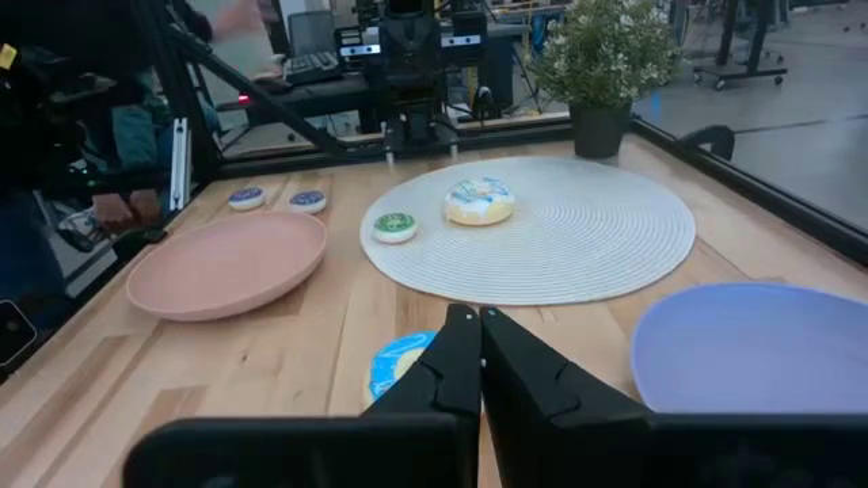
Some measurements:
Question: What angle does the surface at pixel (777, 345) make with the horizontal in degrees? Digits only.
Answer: 2

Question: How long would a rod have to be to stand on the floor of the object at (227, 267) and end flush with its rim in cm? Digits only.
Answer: 2

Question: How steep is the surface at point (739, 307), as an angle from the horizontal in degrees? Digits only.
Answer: 38

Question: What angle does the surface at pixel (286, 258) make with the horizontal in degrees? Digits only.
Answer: 7

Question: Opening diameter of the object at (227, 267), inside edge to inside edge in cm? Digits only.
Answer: 19

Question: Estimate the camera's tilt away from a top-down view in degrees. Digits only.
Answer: 60

